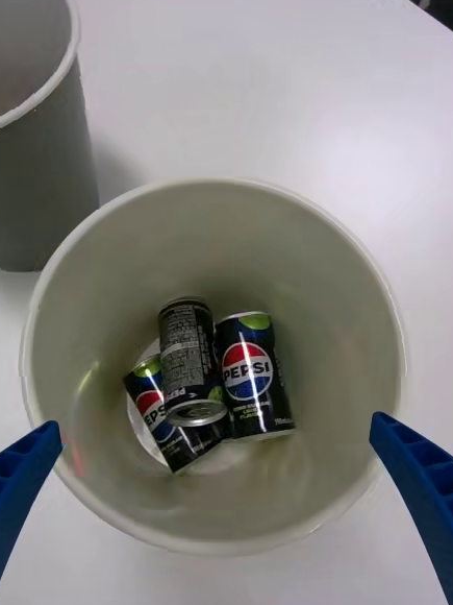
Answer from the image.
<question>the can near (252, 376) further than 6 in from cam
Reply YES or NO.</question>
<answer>YES</answer>
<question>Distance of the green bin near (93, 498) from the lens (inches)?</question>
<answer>approx. 7.2 in</answer>
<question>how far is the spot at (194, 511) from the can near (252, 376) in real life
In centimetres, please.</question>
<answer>approx. 12.4 cm</answer>
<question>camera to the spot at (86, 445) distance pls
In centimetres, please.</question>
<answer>approx. 23.8 cm</answer>
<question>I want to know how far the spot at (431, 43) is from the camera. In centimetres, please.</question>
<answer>approx. 66.9 cm</answer>
